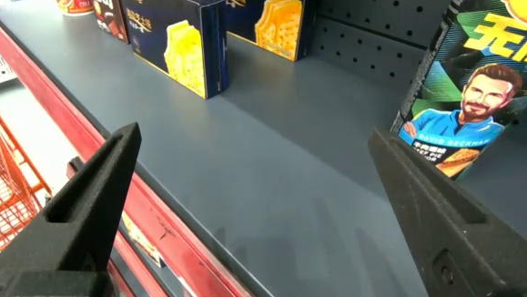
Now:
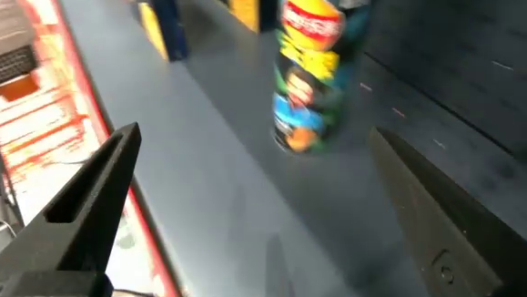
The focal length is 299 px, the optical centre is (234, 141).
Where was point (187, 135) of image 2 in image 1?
[282, 180]
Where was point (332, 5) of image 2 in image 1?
out of view
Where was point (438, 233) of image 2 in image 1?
on the gripper
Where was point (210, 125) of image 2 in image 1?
[304, 163]
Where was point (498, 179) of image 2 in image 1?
out of view
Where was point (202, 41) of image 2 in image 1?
[237, 73]
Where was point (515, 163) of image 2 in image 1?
out of view
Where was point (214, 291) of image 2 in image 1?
out of view
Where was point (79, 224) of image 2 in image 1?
on the gripper
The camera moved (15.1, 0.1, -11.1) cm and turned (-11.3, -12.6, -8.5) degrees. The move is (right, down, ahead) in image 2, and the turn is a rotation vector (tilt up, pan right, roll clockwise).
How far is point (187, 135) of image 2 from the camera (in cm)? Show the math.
In image 1: (282, 180)
Lens distortion: small
With the camera's turn undone = (282, 180) rotated by (11.3, 12.6, 8.5) degrees = (350, 133)
Shift in x = 350 - 187 = 163 px
Pixels from centre = 350 - 234 = 116 px
Depth = (focal length * move right - pixels from centre * move ahead) / shift = (299 * 15.1 - 116 * (-11.1)) / 163 = (4514.9 - (-1287.6)) / 163 = 5802.5 / 163 = 35.6 cm
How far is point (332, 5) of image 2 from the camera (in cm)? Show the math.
In image 1: out of view, so can't triangulate
Estimated depth ≈ 19.2 cm
